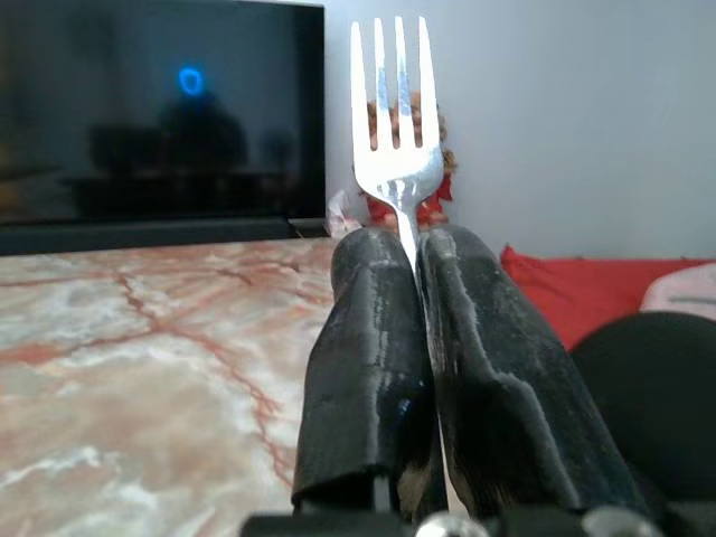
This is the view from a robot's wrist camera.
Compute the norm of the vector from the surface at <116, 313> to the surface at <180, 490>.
30.5 cm

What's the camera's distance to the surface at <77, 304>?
54.3 cm

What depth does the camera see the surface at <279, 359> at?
43.1 cm

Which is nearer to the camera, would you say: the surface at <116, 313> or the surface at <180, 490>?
the surface at <180, 490>

